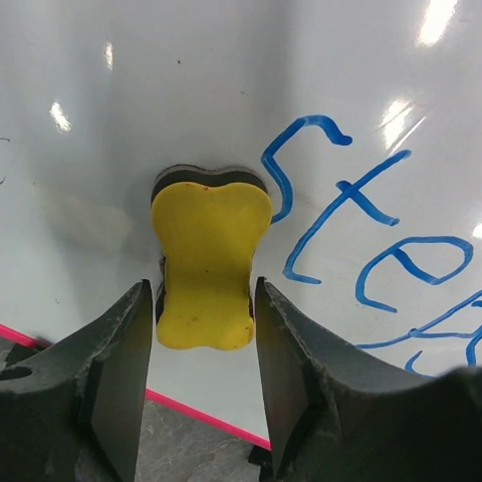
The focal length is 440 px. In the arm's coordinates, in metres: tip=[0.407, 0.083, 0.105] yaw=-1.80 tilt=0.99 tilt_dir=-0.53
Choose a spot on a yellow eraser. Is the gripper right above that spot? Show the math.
Yellow eraser: at (212, 206)
Going straight down, the gripper lands at: (204, 291)
Error right in the picture ≈ -0.004 m
Error up in the picture ≈ 0.028 m
Picture right, in the arm's axes = (cos(yaw), sin(yaw)) = (cos(-1.80), sin(-1.80)) = (-0.227, -0.974)
Picture up, in the arm's axes = (-sin(yaw), cos(yaw)) = (0.974, -0.227)
Move = error right · picture right + error up · picture up = -0.004 · (-0.227, -0.974) + 0.028 · (0.974, -0.227) = (0.028, -0.002) m
Target = tip + move = (0.407, 0.083) + (0.028, -0.002) = (0.435, 0.081) m
Length of the move = √(0.028² + (-0.002)²) = 0.028 m
Lined up (within 0.02 m)? 0.028 ≥ 0.02, so no
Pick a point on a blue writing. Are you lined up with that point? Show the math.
Blue writing: at (396, 251)
Going straight down, the gripper lands at: (204, 291)
Error right in the picture ≈ 0.074 m
Error up in the picture ≈ 0.014 m
Picture right, in the arm's axes = (cos(yaw), sin(yaw)) = (cos(-1.80), sin(-1.80)) = (-0.227, -0.974)
Picture up, in the arm's axes = (-sin(yaw), cos(yaw)) = (0.974, -0.227)
Move = error right · picture right + error up · picture up = 0.074 · (-0.227, -0.974) + 0.014 · (0.974, -0.227) = (-0.003, -0.075) m
Target = tip + move = (0.407, 0.083) + (-0.003, -0.075) = (0.404, 0.008) m
Length of the move = √((-0.003)² + (-0.075)²) = 0.075 m
Lined up (within 0.02 m)? 0.075 ≥ 0.02, so no
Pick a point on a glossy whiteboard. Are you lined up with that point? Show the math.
Glossy whiteboard: at (428, 119)
Going straight down, the gripper lands at: (204, 291)
Error right in the picture ≈ 0.060 m
Error up in the picture ≈ 0.055 m
Picture right, in the arm's axes = (cos(yaw), sin(yaw)) = (cos(-1.80), sin(-1.80)) = (-0.227, -0.974)
Picture up, in the arm's axes = (-sin(yaw), cos(yaw)) = (0.974, -0.227)
Move = error right · picture right + error up · picture up = 0.060 · (-0.227, -0.974) + 0.055 · (0.974, -0.227) = (0.040, -0.071) m
Target = tip + move = (0.407, 0.083) + (0.040, -0.071) = (0.447, 0.012) m
Length of the move = √(0.040² + (-0.071)²) = 0.081 m
Lined up (within 0.02 m)? 0.081 ≥ 0.02, so no
